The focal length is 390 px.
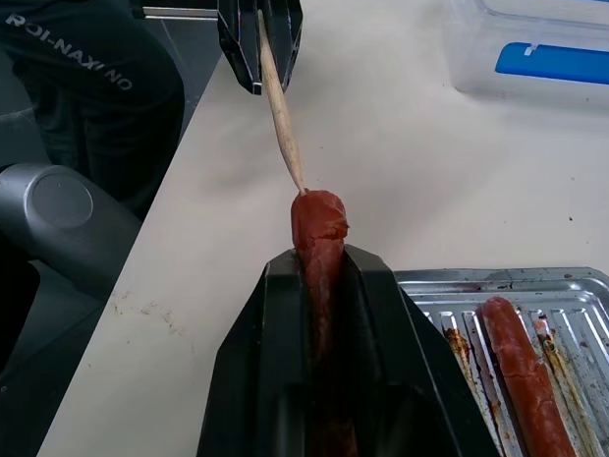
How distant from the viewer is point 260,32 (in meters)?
0.143

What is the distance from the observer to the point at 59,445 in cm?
14.8

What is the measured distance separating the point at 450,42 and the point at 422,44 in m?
0.028

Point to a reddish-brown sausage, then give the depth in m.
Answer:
(317, 228), 0.086 m

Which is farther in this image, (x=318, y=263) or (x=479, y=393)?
(x=479, y=393)

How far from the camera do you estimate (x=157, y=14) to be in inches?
7.25

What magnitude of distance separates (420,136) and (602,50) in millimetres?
143

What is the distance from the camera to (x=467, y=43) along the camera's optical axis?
29.3cm

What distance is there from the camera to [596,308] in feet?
0.662

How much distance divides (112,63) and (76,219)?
12.00 inches

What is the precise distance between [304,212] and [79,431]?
13.8cm

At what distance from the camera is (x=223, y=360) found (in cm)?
6.4

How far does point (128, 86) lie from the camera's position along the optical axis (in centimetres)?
59.0

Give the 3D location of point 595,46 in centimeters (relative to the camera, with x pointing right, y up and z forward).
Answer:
(20.7, 12.9, 27.4)

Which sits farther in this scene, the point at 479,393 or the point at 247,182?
the point at 247,182

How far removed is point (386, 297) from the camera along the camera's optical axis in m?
0.069

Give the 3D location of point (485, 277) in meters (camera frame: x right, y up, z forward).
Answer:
(0.096, -0.026, 0.206)

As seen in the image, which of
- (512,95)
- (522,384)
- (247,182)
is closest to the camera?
(522,384)
